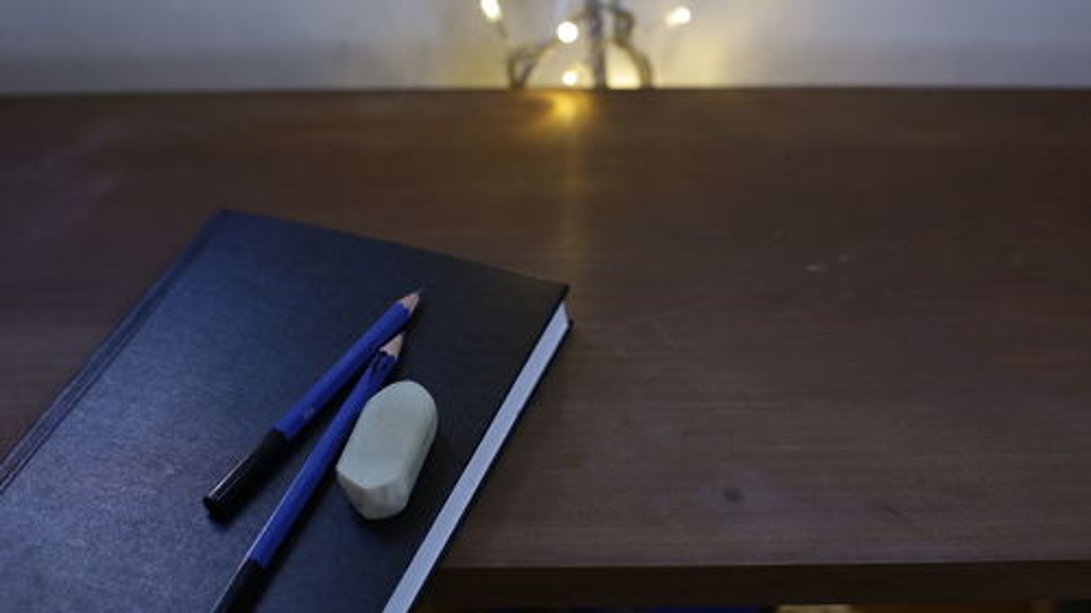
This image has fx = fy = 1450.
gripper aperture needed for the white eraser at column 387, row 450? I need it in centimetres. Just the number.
2.6
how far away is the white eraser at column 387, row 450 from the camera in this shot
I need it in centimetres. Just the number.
49.6
